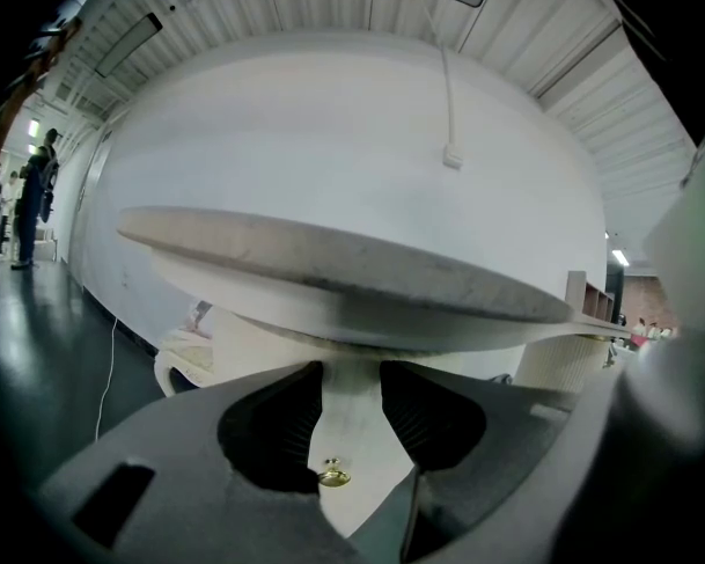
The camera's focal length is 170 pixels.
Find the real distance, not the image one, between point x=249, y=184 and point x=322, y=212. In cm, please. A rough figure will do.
approximately 34cm
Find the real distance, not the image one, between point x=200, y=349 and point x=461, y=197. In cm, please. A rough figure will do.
approximately 110cm
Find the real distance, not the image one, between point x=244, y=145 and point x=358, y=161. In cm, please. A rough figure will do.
approximately 52cm
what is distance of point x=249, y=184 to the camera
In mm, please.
approximately 602mm
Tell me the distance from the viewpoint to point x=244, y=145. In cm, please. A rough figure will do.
approximately 59cm
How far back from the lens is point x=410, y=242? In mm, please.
approximately 629mm
